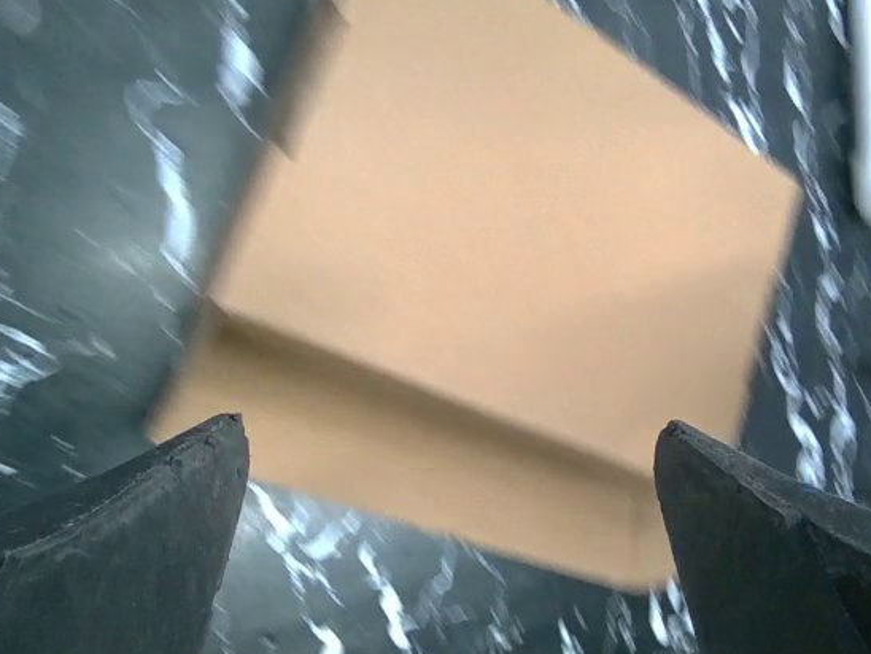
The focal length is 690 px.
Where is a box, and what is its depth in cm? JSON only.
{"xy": [498, 261], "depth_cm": 28.9}
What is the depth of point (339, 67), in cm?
25.9
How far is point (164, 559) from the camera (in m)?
0.11
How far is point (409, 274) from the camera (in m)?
0.27
